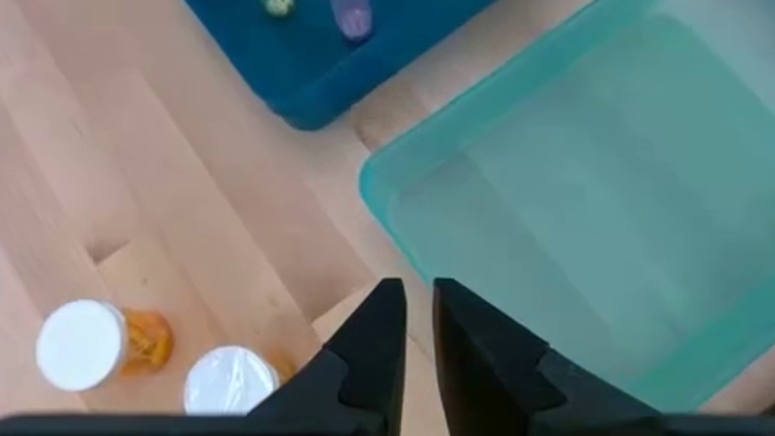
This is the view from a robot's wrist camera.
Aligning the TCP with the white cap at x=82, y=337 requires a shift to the left.
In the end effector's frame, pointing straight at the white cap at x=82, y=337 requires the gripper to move down.
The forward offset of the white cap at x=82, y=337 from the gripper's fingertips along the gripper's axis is 12.3 cm.
